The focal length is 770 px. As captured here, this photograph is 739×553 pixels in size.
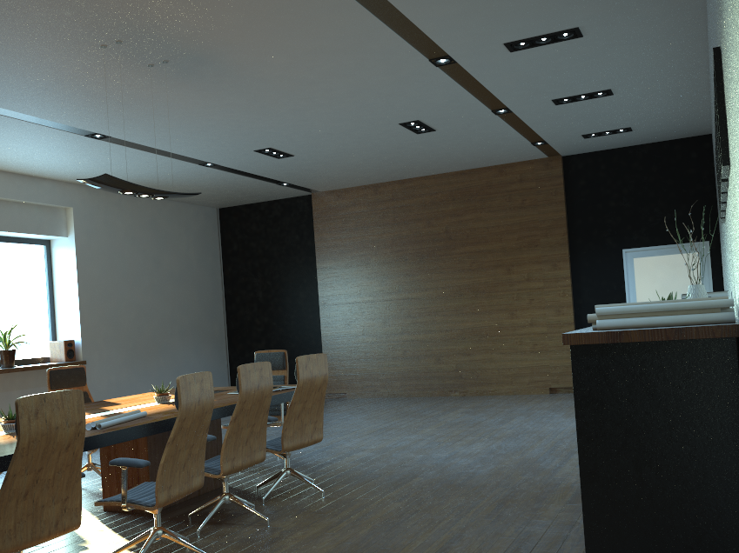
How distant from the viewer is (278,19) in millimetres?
5989

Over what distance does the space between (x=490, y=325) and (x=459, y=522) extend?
770 centimetres

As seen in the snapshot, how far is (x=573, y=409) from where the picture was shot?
10.2 meters

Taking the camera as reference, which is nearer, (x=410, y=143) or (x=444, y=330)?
(x=410, y=143)

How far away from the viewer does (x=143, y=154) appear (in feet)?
32.9

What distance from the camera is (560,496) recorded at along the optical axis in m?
5.52

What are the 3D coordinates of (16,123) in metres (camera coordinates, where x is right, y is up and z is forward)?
(-3.75, 1.63, 8.19)

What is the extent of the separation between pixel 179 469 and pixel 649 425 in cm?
260

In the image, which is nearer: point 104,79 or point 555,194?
point 104,79

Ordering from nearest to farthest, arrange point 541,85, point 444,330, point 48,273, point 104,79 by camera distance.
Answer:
point 104,79
point 541,85
point 48,273
point 444,330

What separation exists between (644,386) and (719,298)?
0.53 m

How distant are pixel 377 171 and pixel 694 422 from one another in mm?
9325

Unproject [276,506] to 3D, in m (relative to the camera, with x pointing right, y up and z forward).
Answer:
(-0.71, -1.74, 5.77)

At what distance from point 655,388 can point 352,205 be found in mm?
10365

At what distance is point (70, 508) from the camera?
3.85m

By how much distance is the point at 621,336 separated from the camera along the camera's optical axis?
355cm

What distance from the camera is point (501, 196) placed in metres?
12.5

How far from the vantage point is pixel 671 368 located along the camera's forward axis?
3.49 metres

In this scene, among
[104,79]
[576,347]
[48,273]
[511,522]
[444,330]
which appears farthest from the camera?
[444,330]

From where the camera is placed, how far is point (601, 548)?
11.8 ft

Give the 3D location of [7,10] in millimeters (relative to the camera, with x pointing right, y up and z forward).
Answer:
(-2551, 1871, 5459)

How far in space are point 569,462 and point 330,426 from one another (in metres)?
4.05

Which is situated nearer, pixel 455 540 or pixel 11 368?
pixel 455 540
